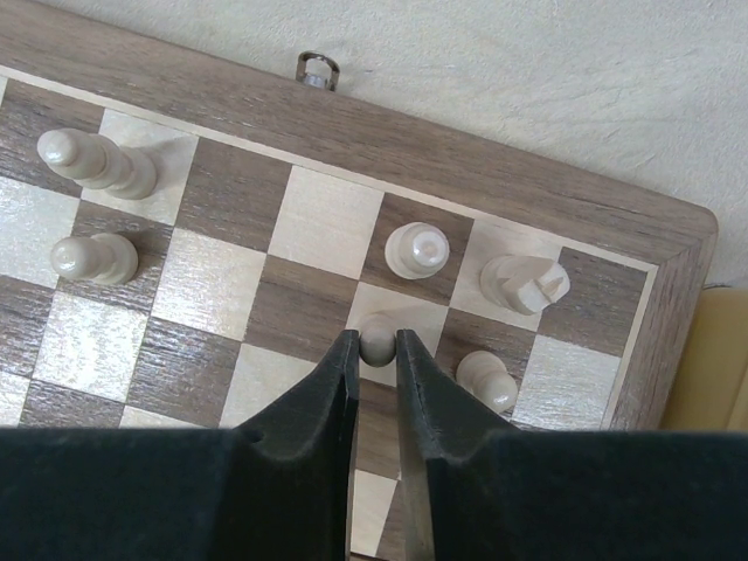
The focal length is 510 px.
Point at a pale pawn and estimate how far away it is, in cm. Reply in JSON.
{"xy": [96, 257], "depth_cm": 13.8}
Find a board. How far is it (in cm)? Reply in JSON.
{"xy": [21, 347], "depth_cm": 16.0}
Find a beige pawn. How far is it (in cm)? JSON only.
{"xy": [485, 380], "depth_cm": 14.6}
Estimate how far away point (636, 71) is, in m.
0.19
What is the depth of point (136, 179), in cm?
14.9
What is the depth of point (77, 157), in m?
0.12
